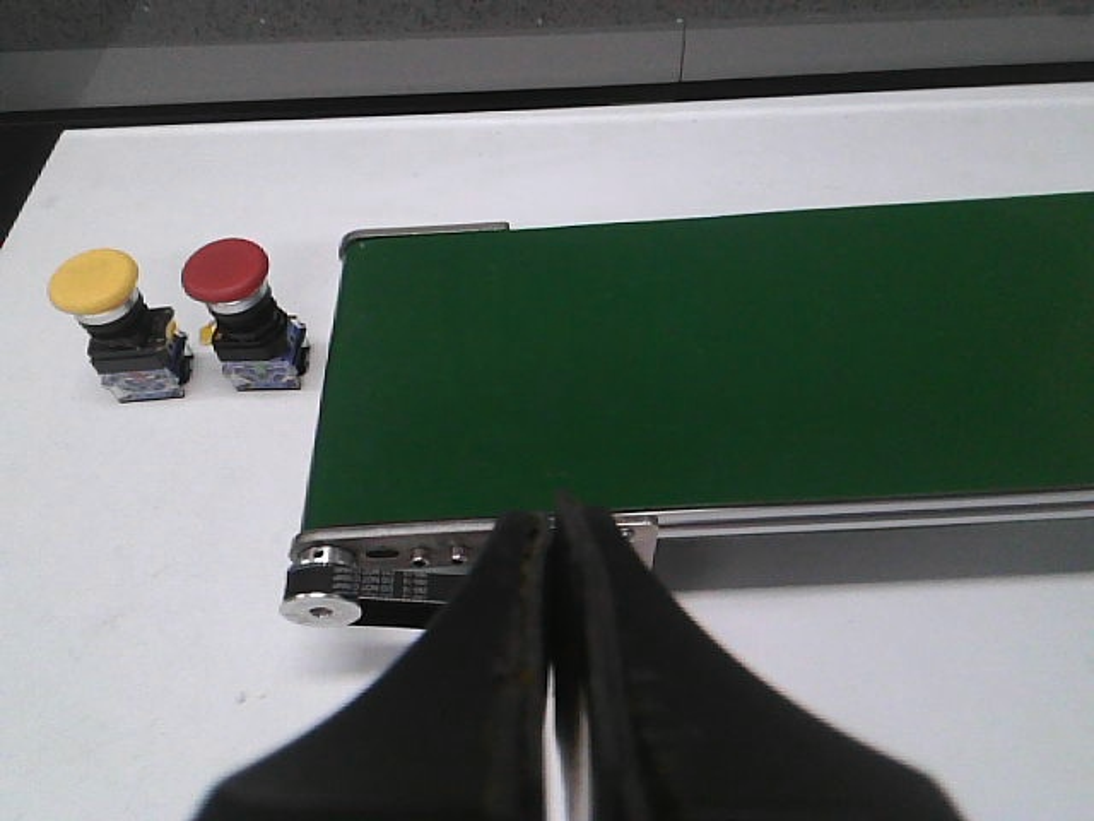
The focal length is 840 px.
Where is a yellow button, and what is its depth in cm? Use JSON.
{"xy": [96, 281], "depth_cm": 37.4}
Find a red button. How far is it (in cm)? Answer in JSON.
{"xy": [226, 272], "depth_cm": 37.5}
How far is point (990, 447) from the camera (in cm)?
31.0
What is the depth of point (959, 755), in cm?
31.1
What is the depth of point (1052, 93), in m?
0.548
